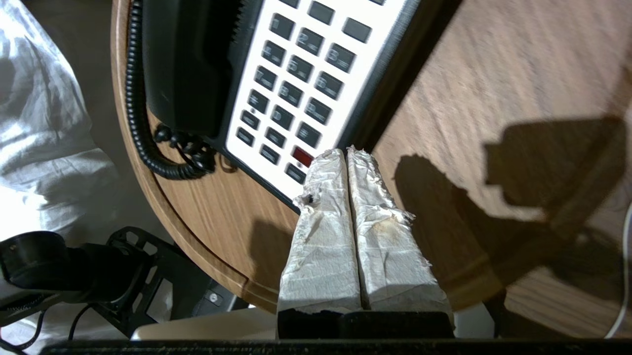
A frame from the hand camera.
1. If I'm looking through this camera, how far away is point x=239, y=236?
277 millimeters.
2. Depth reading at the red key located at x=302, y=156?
191 millimeters.
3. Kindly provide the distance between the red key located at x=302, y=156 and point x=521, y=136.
118 millimeters.
